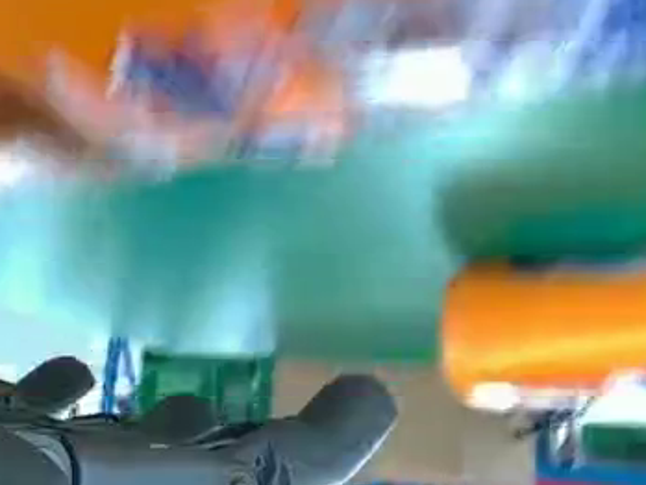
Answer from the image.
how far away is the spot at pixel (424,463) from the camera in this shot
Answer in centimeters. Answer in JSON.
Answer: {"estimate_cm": 74.9}
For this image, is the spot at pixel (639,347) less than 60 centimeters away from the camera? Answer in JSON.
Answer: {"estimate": true}
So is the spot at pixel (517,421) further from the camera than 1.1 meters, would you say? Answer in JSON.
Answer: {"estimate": false}
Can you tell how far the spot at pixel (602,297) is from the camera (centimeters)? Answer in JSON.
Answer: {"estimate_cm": 41.3}
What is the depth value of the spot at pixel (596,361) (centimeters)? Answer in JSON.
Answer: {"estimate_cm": 41.2}
